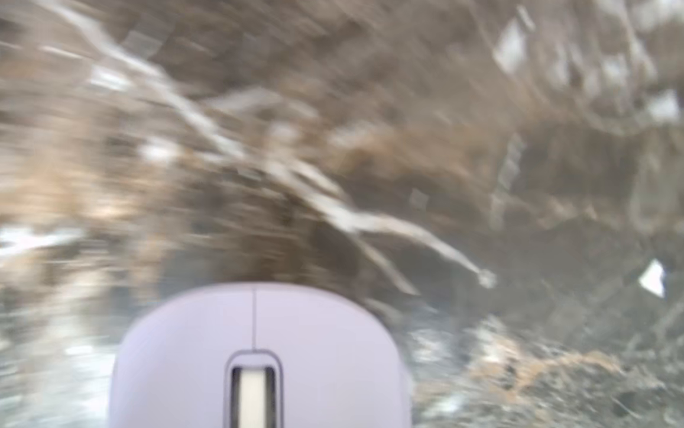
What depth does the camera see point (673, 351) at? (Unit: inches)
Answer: 6.2 inches
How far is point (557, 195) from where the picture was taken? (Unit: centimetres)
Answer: 14.5 centimetres
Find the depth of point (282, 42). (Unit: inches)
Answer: 5.0 inches
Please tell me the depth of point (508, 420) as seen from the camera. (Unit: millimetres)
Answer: 153 millimetres
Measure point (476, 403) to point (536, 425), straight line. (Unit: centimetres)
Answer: 2.2 centimetres
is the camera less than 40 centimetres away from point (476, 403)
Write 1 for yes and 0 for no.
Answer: 1
